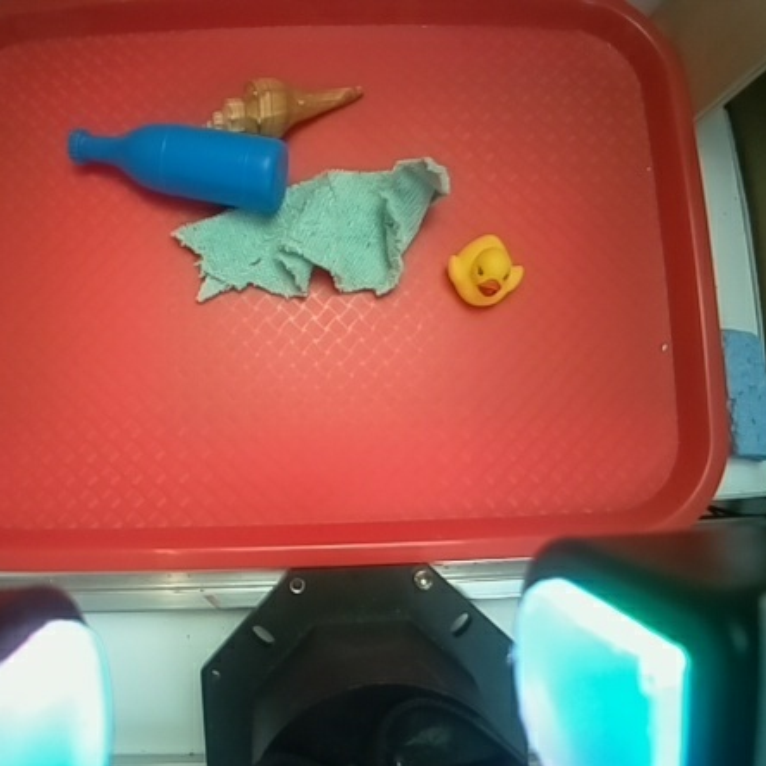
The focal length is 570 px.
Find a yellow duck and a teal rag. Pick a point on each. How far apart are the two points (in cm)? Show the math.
Yellow duck: pixel (483, 273), depth ≈ 27.6 cm
Teal rag: pixel (320, 235), depth ≈ 27.8 cm
Gap in the image plane ≈ 8.2 cm
Depth gap = 27.8 - 27.6 = 0.2 cm
Total distance = √(gap in the image plane² + depth gap²) = √(8.2² + 0.2²) = 8.2 cm
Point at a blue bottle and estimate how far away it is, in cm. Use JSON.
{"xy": [182, 164], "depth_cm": 26.3}
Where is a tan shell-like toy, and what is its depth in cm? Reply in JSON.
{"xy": [275, 106], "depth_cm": 26.9}
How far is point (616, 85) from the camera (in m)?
0.294
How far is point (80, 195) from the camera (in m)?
0.289
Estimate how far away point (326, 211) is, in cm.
27.8
